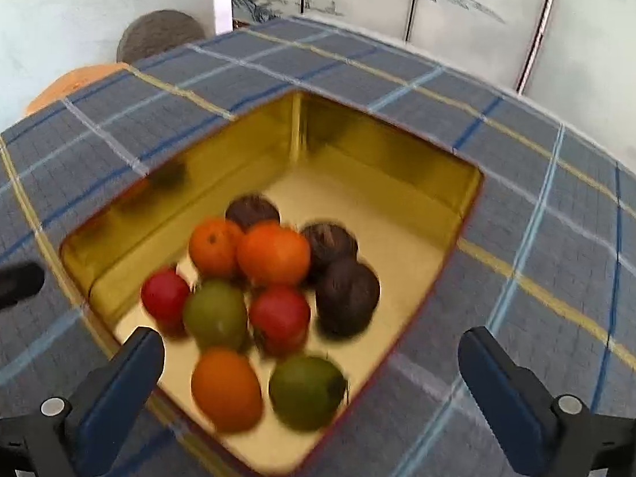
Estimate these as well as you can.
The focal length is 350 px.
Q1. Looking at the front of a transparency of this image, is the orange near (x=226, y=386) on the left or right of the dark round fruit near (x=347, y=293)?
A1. left

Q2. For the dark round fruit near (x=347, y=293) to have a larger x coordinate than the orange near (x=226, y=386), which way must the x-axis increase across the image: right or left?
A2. right

